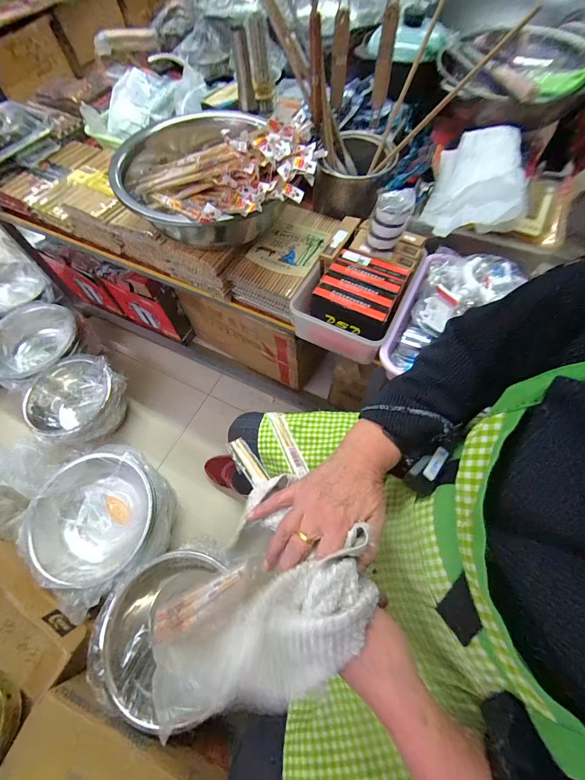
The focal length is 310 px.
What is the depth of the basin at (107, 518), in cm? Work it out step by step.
Opposite edges: (22, 520), (175, 520)
Actual span ≈ 38.7 cm
Span in the image = 175 - 22 = 153 px
Depth = focal length · actual span / span in the image = 310 · 38.7 / 153 = 78.4 cm
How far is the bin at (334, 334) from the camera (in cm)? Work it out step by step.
Opposite edges: (407, 232), (349, 360)
Actual span ≈ 26.7 cm
Span in the image = √((407 - 349)² + (360 - 232)²) = 141 px
Depth = focal length · actual span / span in the image = 310 · 26.7 / 141 = 58.7 cm
